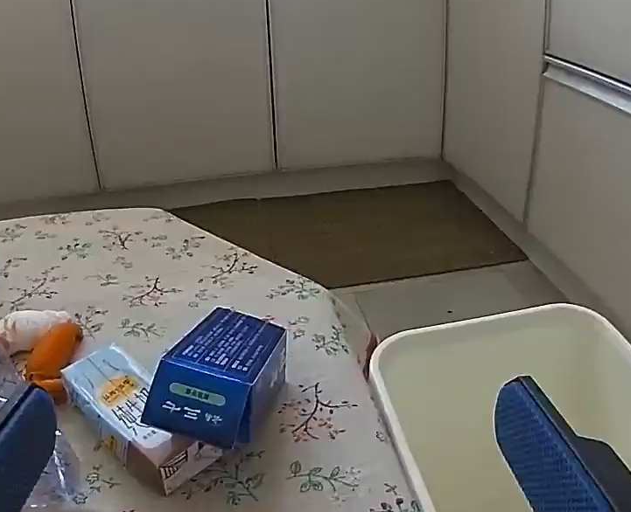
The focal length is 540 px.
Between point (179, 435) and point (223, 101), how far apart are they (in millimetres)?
935

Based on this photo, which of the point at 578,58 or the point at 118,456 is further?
the point at 578,58

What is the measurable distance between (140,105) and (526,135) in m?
0.771

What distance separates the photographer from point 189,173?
3.845 feet

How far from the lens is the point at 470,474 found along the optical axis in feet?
1.698

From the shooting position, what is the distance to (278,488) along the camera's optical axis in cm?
30.8

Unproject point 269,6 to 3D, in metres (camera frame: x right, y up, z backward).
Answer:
(-0.087, 0.510, -1.018)

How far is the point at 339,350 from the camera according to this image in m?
0.421

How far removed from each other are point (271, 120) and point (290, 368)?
33.09 inches

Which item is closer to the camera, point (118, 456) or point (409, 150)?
point (118, 456)

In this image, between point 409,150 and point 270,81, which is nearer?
point 270,81

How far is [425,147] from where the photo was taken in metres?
1.255

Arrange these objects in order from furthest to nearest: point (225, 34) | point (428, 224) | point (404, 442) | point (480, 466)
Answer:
point (428, 224), point (225, 34), point (480, 466), point (404, 442)

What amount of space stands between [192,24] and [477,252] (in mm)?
737

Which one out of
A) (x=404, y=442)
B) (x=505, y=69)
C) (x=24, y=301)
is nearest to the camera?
(x=404, y=442)

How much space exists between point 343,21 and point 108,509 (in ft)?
3.390

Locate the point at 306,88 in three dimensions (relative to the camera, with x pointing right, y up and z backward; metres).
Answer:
(-0.016, 0.360, -1.125)

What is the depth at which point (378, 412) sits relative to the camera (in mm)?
366

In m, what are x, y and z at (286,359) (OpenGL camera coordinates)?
(-0.022, -0.080, -0.410)

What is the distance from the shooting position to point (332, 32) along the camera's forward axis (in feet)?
3.521

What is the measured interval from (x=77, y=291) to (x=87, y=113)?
2.314ft

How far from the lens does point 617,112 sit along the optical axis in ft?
2.098

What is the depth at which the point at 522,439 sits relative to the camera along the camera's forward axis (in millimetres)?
99
